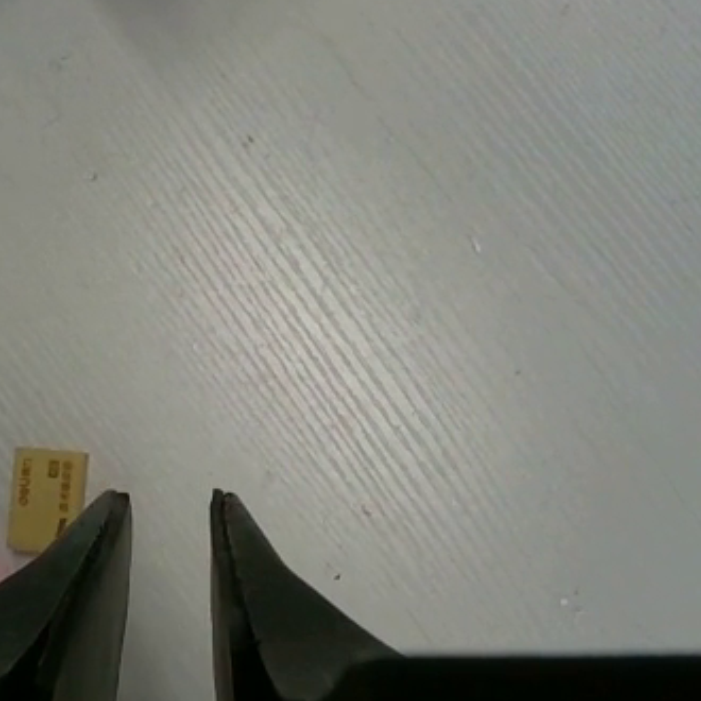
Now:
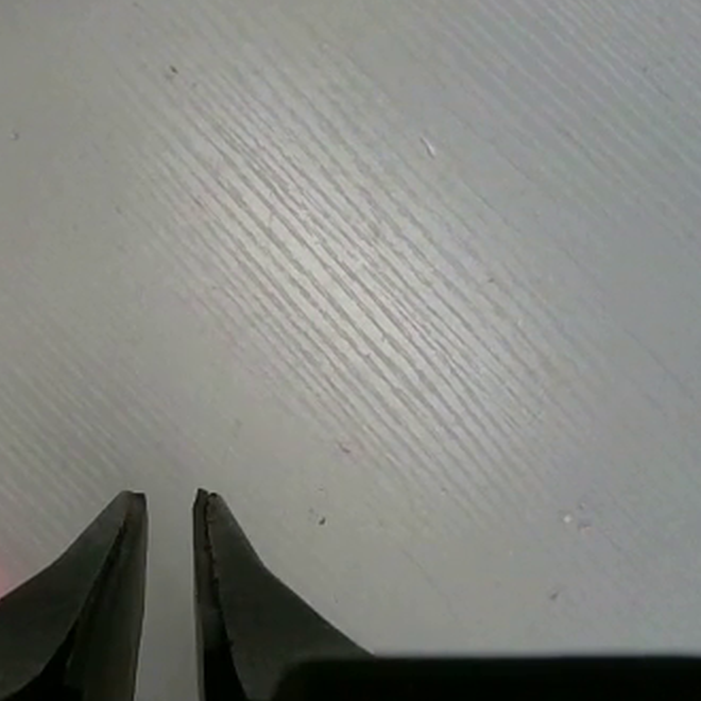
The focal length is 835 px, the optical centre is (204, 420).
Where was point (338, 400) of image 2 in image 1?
[366, 465]
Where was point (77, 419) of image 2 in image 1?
[116, 451]
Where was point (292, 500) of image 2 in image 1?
[311, 553]
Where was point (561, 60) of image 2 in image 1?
[601, 184]
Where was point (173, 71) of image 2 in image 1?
[249, 140]
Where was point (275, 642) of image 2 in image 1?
on the gripper
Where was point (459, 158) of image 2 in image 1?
[501, 258]
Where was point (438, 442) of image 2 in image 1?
[453, 516]
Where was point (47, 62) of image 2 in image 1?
[132, 114]
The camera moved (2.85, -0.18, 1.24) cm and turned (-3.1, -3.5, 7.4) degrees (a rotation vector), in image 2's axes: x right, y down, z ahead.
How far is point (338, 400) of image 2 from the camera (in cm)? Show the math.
Match in image 1: (366, 465)
Lens distortion: small
With the camera's turn undone = (366, 465) rotated by (3.1, 3.5, -7.4) degrees = (421, 395)
Disparity in x = 421 - 338 = 83 px
Pixels from centre = 421 - 204 = 217 px
Depth = (focal length * move right - pixels from centre * move ahead) / disparity = (835 * 2.85 - 217 * 1.24) / 83 = (2379.75 - 269.08) / 83 = 2110.67 / 83 = 25.4 cm
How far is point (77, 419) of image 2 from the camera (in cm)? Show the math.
Match in image 1: (116, 451)
Lens distortion: small
With the camera's turn undone = (116, 451) rotated by (3.1, 3.5, -7.4) degrees = (169, 414)
Disparity in x = 169 - 77 = 92 px
Pixels from centre = 169 - 204 = -35 px
Depth = (focal length * move right - pixels from centre * move ahead) / disparity = (835 * 2.85 - (-35) * 1.24) / 92 = (2379.75 - (-43.4)) / 92 = 2423.15 / 92 = 26.3 cm
